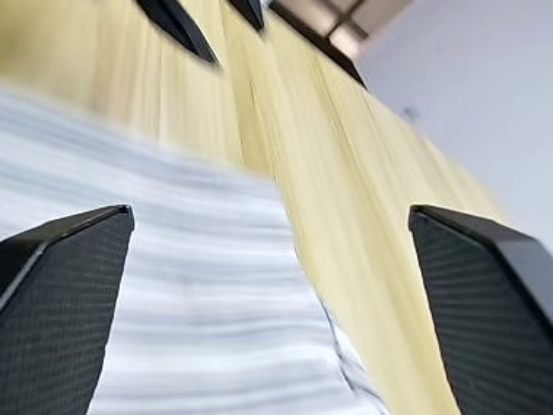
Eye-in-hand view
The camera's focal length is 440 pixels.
Estimate how far from the lens the surface at column 51, row 401 is. -> About 7.1 cm
In this picture, how far from the camera is the surface at column 296, row 387? -> About 25.2 cm
Tell which is farther away: the surface at column 401, row 297 or the surface at column 396, row 241. -> The surface at column 396, row 241
Out of the surface at column 250, row 363 and the surface at column 80, row 358, which one is the farther away? -> The surface at column 250, row 363
In this picture, how far from the camera is the surface at column 320, row 269? -> About 34.9 cm
How far do you reckon the surface at column 401, row 297 is from the surface at column 296, row 387? -> About 18.9 cm
